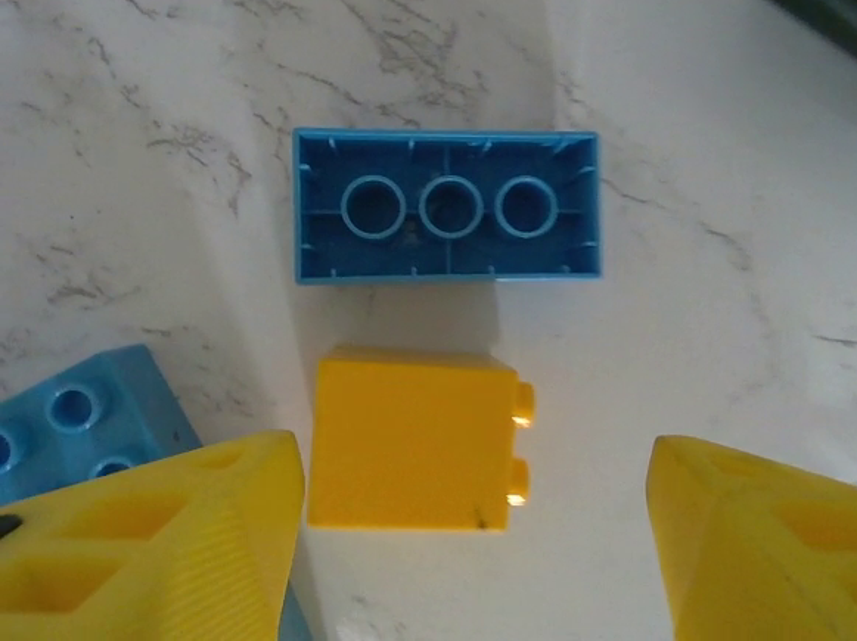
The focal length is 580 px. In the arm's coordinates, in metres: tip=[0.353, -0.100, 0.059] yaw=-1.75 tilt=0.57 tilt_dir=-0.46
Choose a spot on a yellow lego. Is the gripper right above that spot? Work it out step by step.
Yellow lego: pixel (415, 428)
Where the gripper would land: (461, 441)
Gap right in the image ≈ -0.009 m
Gap up in the image ≈ 0.003 m
Image right, in the arm's axes = (cos(yaw), sin(yaw)) = (cos(-1.75), sin(-1.75)) = (-0.178, -0.984)
Image up, in the arm's axes = (-sin(yaw), cos(yaw)) = (0.984, -0.178)
Move = gap right × image right + gap up × image up = -0.009 × (-0.178, -0.984) + 0.003 × (0.984, -0.178) = (0.005, 0.008) m
Goal = tip + move = (0.353, -0.100) + (0.005, 0.008) = (0.358, -0.092) m
Length of the move = √(0.005² + 0.008²) = 0.009 m
Lined up (within 0.02 m)? 0.009 < 0.02, so yes
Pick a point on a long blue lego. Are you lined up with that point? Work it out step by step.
Long blue lego: pixel (394, 205)
Where the gripper would land: (461, 441)
Gap right in the image ≈ -0.013 m
Gap up in the image ≈ 0.048 m
Image right, in the arm's axes = (cos(yaw), sin(yaw)) = (cos(-1.75), sin(-1.75)) = (-0.178, -0.984)
Image up, in the arm's axes = (-sin(yaw), cos(yaw)) = (0.984, -0.178)
Move = gap right × image right + gap up × image up = -0.013 × (-0.178, -0.984) + 0.048 × (0.984, -0.178) = (0.050, 0.004) m
Goal = tip + move = (0.353, -0.100) + (0.050, 0.004) = (0.403, -0.096) m
Length of the move = √(0.050² + 0.004²) = 0.050 m
Lined up (within 0.02 m)? 0.050 ≥ 0.02, so no
